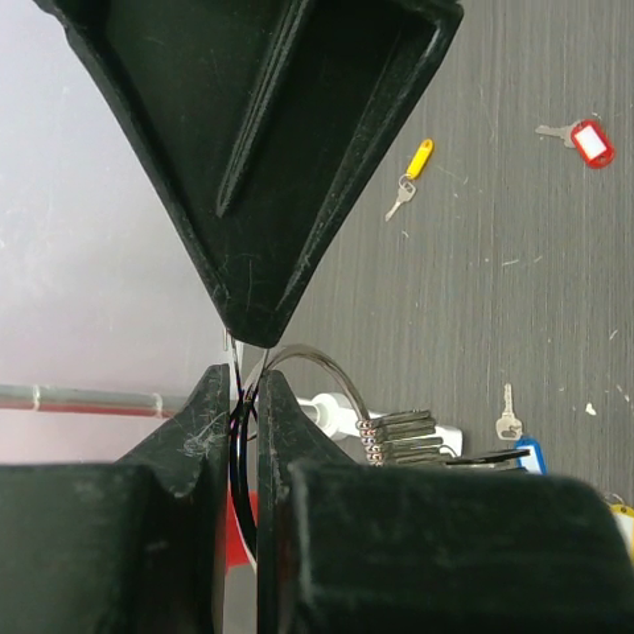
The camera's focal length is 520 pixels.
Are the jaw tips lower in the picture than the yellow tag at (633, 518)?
no
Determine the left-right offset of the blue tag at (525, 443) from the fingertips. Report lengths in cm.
right by 25.1 centimetres
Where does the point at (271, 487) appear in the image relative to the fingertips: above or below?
below
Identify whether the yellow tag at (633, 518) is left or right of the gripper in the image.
right
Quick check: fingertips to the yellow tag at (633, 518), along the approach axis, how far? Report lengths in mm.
49 millimetres
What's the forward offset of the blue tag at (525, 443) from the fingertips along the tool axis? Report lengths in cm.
12.6 centimetres
